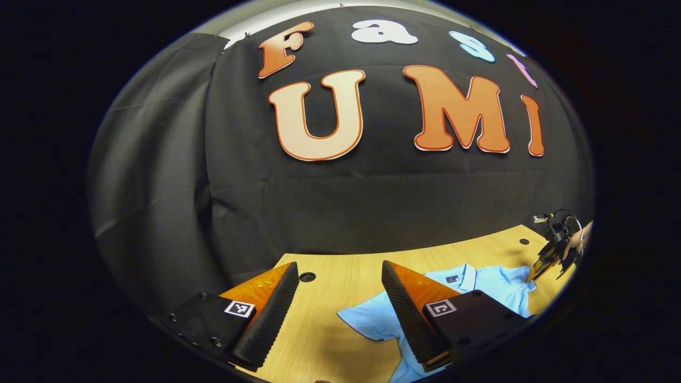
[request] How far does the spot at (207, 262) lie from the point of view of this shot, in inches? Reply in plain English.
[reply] The camera sees the spot at (207, 262) at a depth of 17.3 inches.
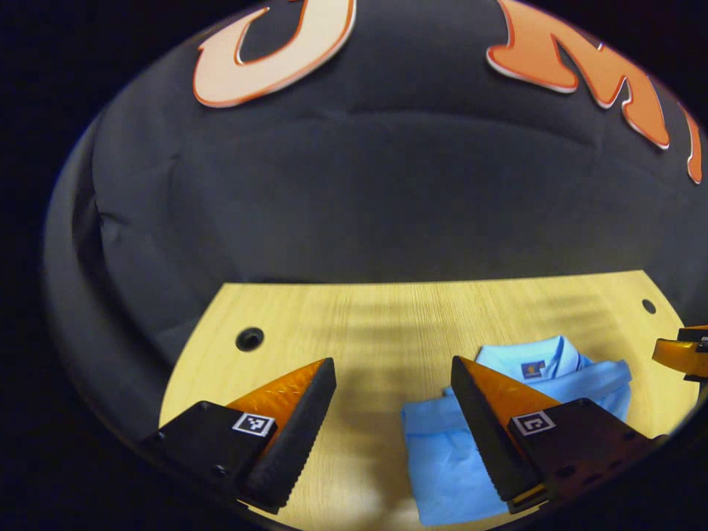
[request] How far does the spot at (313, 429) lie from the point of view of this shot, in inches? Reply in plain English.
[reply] The camera sees the spot at (313, 429) at a depth of 3.4 inches.
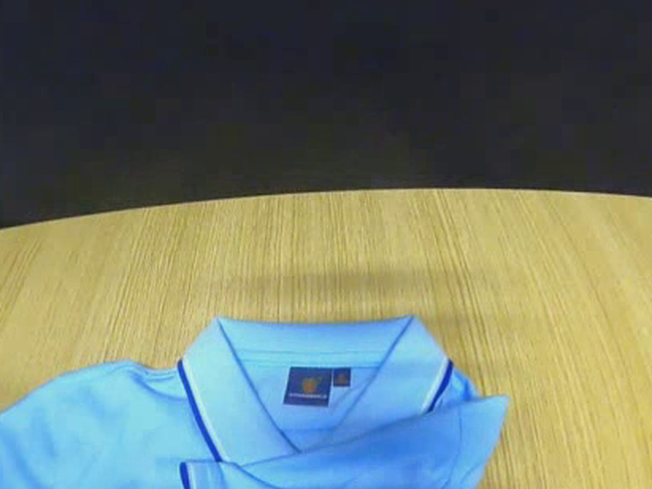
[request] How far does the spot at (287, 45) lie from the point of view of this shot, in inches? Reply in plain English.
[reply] The camera sees the spot at (287, 45) at a depth of 12.9 inches.
